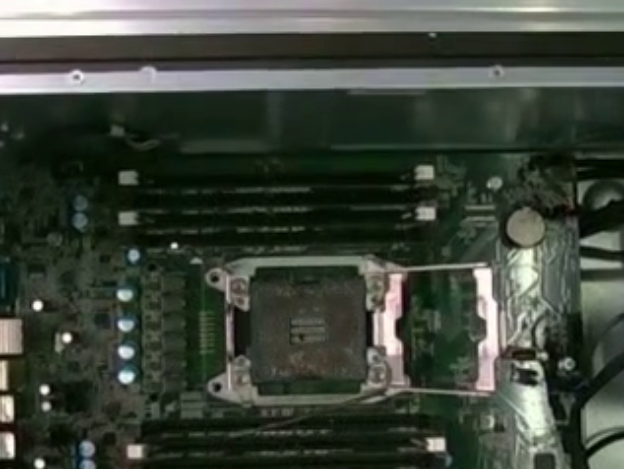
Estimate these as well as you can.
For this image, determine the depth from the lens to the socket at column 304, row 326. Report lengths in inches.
Approx. 15.7 in.
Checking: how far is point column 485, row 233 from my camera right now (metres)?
Approx. 0.411 m.
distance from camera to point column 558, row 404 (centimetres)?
Approx. 40.4 cm.
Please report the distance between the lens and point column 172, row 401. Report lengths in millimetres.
Approx. 393 mm.
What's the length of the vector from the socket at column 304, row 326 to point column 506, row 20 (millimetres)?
Approx. 204 mm.
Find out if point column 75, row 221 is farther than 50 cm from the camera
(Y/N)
N.
